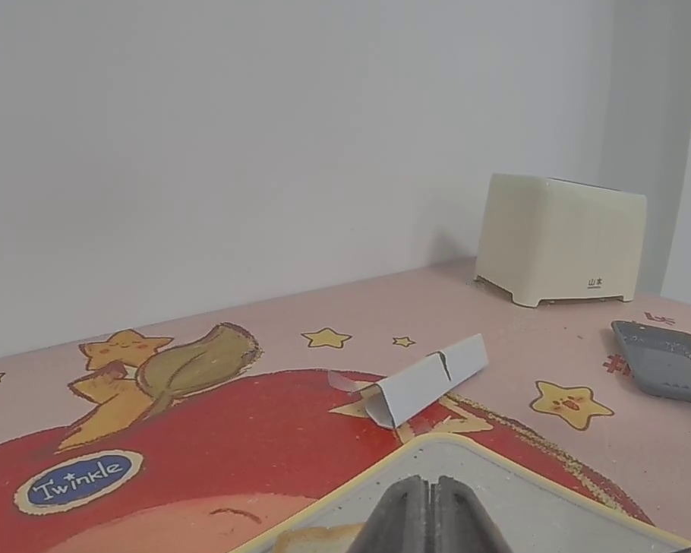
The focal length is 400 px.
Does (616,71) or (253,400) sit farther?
(616,71)

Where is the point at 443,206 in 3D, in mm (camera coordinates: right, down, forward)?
(152, -114, 614)

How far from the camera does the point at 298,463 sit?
0.634ft

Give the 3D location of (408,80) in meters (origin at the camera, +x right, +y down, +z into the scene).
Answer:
(0.078, -0.263, 0.498)

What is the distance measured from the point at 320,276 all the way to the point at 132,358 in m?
0.24

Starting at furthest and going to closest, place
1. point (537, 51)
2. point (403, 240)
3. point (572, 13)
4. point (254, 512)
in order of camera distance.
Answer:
point (572, 13), point (537, 51), point (403, 240), point (254, 512)

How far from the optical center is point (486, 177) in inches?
26.58

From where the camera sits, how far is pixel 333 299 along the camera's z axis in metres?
0.44

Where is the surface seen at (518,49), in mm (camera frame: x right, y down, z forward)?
(314, -440, 654)

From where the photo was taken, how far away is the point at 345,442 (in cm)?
21.2

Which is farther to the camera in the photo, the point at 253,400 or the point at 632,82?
the point at 632,82

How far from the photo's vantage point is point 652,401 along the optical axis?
9.41 inches

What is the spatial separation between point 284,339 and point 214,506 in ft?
0.59

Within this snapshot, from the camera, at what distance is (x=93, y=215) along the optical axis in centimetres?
29.7

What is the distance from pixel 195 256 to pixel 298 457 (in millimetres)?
230

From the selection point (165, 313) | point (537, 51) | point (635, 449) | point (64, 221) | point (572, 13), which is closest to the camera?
point (635, 449)

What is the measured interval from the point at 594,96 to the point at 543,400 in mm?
1131

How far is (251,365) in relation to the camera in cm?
29.0

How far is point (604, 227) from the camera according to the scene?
446mm

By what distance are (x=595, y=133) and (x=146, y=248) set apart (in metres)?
1.25

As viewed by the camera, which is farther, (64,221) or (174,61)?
(174,61)

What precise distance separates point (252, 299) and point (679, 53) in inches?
56.09

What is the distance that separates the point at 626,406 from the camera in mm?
237
